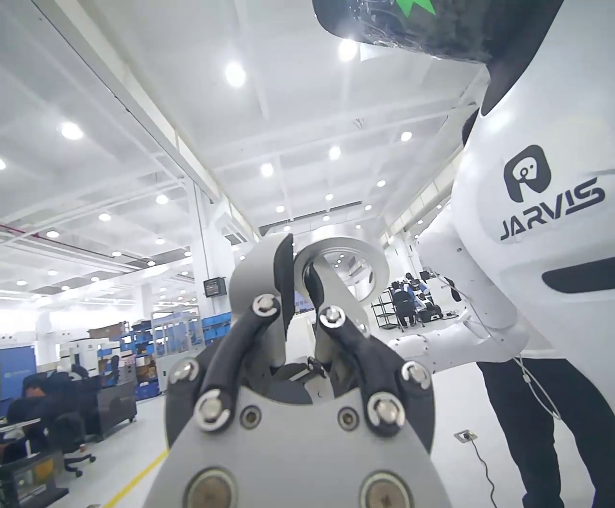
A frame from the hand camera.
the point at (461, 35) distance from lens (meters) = 0.20
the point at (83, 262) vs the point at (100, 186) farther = point at (83, 262)
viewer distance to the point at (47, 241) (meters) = 8.80
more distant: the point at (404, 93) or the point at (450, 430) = point at (404, 93)
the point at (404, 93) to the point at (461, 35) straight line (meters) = 8.63
